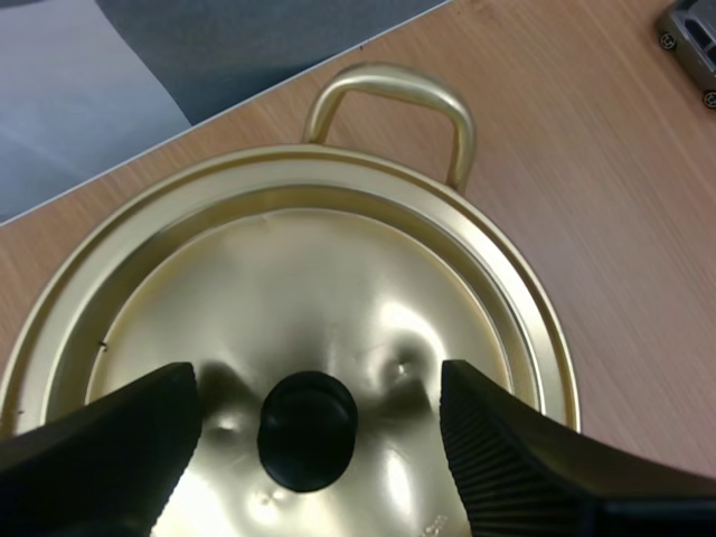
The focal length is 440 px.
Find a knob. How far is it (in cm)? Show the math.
Pixel: (308, 431)
Opposite edges: (260, 425), (355, 438)
Size in pixels = √((355 − 260)² + (438 − 425)²) = 96 px
True size ≈ 2.6 cm
Depth = focal length × true size ÷ size in pixels = 440 × 2.6 ÷ 96 = 11.9 cm
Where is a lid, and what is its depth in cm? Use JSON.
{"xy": [336, 279], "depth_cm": 14.2}
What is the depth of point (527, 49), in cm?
23.2
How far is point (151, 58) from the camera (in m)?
0.174
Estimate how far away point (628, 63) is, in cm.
23.6
